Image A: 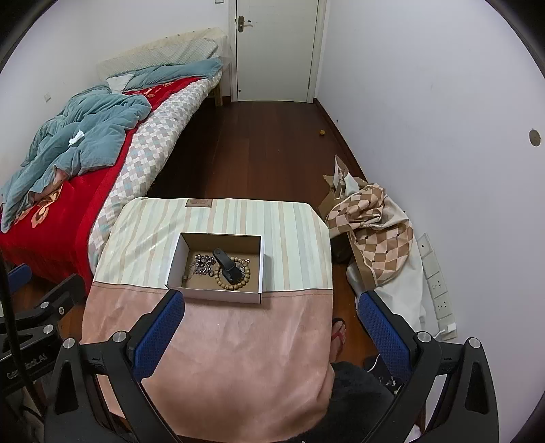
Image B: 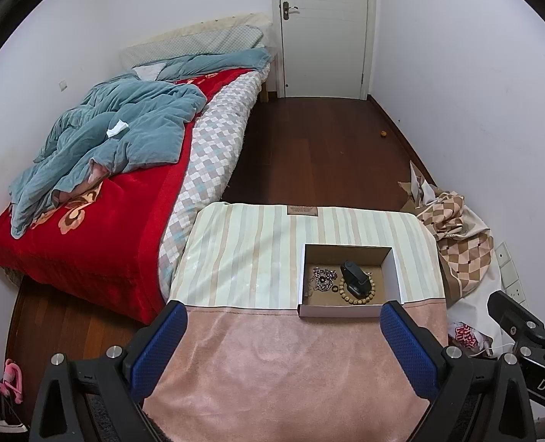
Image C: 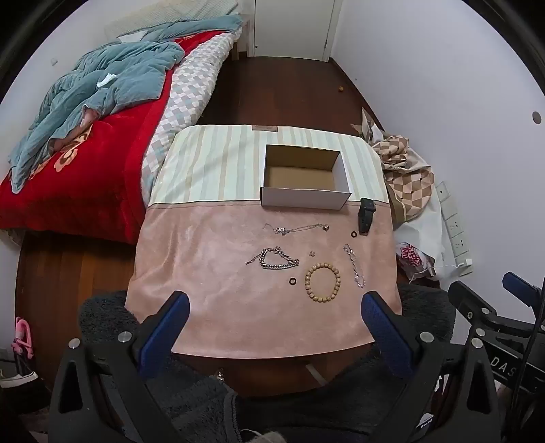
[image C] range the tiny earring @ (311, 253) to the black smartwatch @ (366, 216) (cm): 14.5
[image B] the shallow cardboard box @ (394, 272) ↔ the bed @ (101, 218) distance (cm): 73.5
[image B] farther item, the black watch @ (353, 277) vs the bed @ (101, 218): bed
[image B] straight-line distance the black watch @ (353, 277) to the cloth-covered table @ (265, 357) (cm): 21.7
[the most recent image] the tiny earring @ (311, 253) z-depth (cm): 41.1
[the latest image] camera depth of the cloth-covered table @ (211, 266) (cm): 39.1
